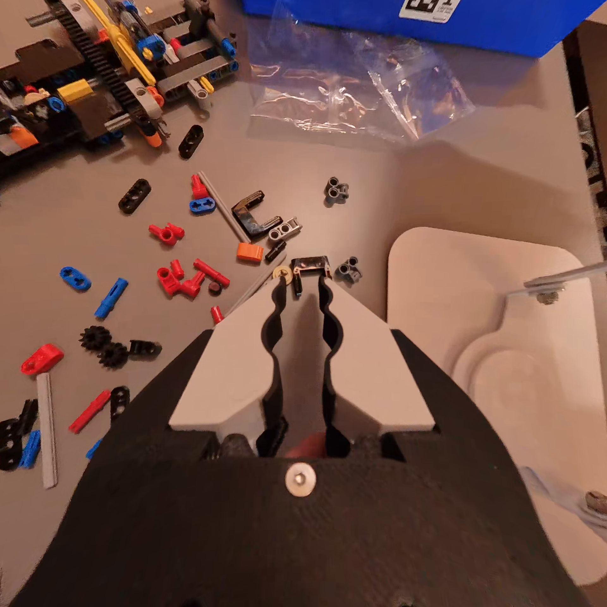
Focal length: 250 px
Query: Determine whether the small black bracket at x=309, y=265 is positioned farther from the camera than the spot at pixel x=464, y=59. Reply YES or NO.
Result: NO
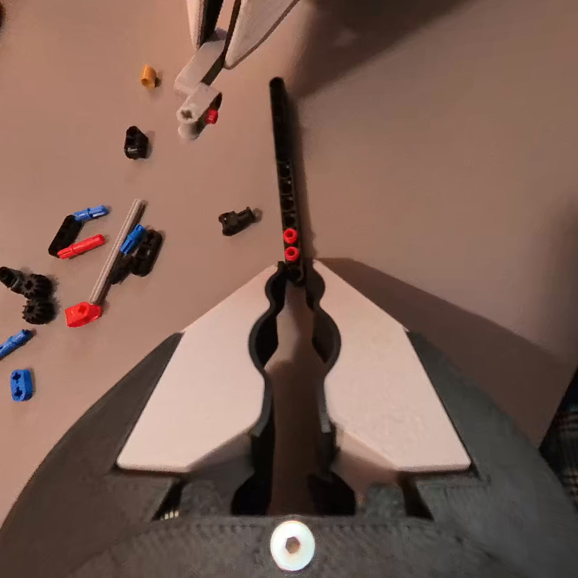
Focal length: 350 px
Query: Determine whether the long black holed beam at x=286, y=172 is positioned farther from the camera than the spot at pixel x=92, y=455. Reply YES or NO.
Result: YES
